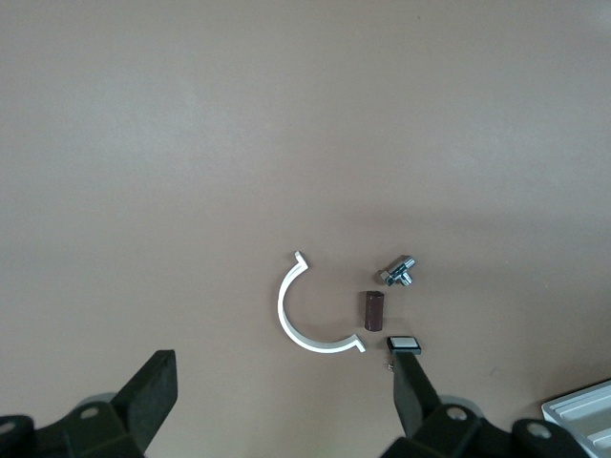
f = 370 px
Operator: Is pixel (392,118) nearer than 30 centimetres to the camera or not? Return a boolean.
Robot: False
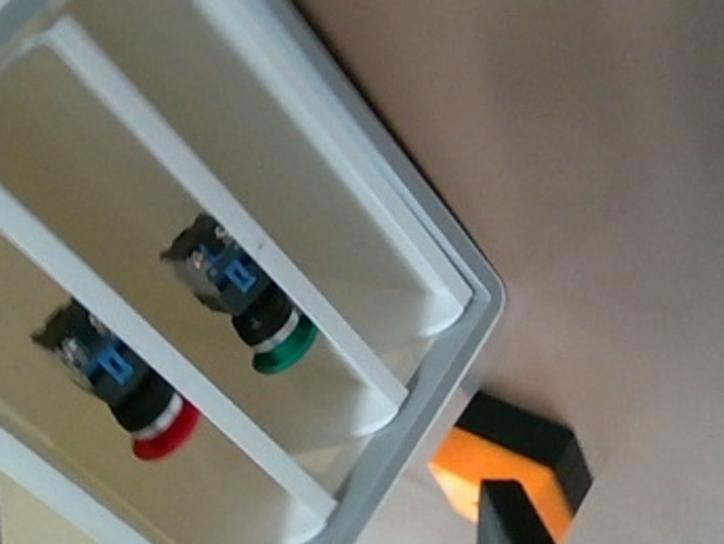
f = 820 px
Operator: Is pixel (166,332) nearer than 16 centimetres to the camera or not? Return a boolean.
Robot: False
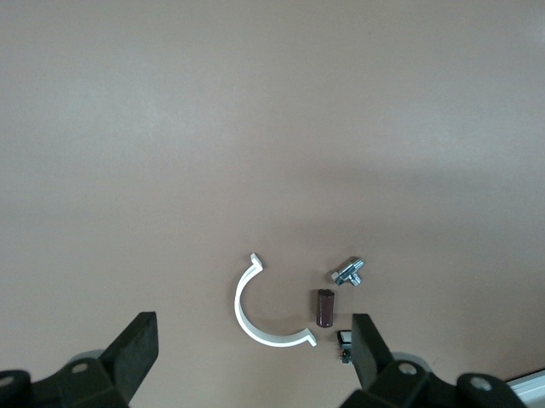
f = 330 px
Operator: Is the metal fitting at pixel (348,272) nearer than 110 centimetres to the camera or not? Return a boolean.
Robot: True
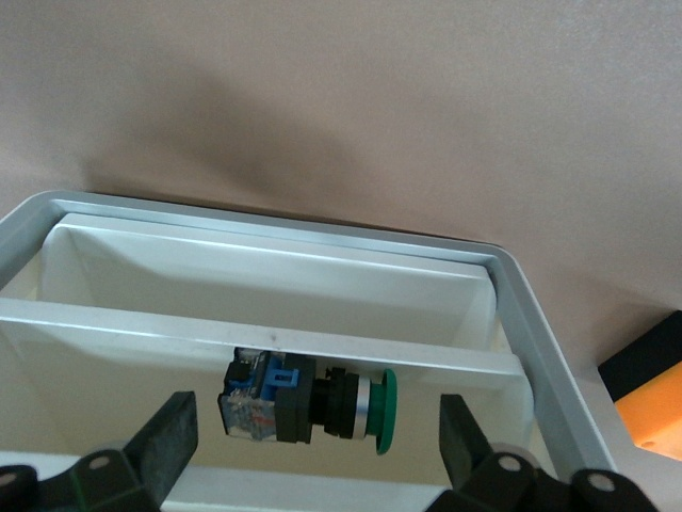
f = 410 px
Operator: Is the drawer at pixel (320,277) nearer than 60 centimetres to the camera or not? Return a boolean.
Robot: True
